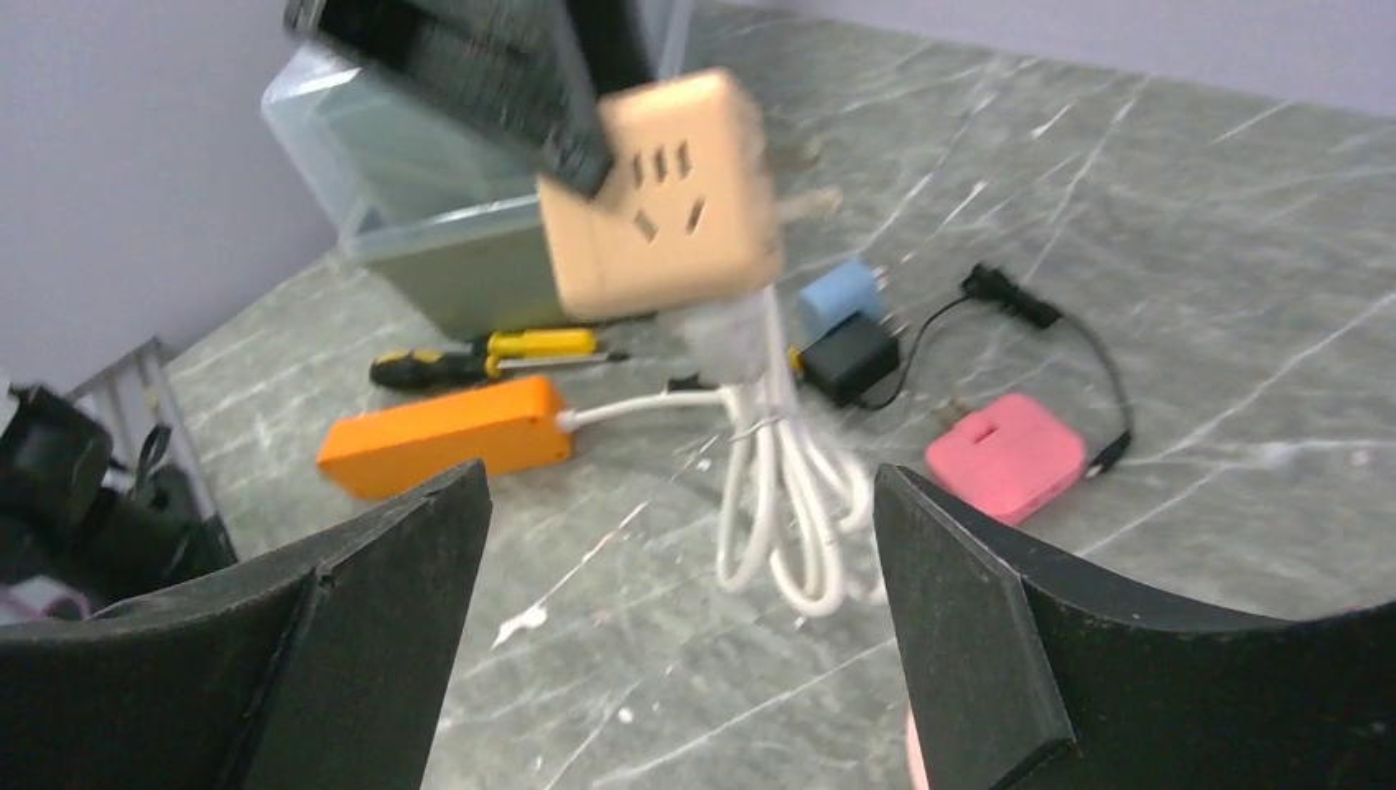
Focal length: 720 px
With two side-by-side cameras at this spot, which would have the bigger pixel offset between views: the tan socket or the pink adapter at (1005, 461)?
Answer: the tan socket
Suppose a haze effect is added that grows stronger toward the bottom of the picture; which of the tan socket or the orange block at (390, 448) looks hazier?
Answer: the orange block
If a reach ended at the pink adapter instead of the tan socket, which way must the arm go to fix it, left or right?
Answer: left
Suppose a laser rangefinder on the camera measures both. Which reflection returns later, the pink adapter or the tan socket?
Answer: the pink adapter
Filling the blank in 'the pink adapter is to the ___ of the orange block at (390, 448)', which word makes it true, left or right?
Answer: right
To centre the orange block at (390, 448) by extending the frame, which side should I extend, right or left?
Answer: left
